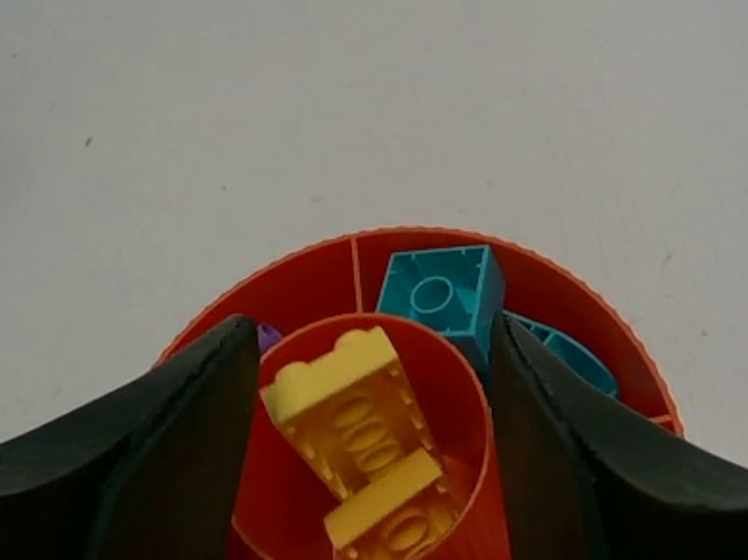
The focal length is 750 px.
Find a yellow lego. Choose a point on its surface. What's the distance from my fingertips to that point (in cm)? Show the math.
Where the fingertips would meet: at (372, 333), depth ≈ 14.9 cm
Yellow lego: at (341, 406), depth ≈ 17.2 cm
Ahead = object depth - fingertip depth = 17.2 - 14.9 = 2.3 cm
Right of the fingertips ≈ -0.8 cm
Down from the fingertips ≈ 1.9 cm
Total distance = sqrt(ahead^2 + right^2 + down^2) = sqrt(2.3^2 + (-0.8)^2 + 1.9^2) = 3.1 cm
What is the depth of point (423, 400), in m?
0.187
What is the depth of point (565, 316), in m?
0.214
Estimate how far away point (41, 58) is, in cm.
48.4
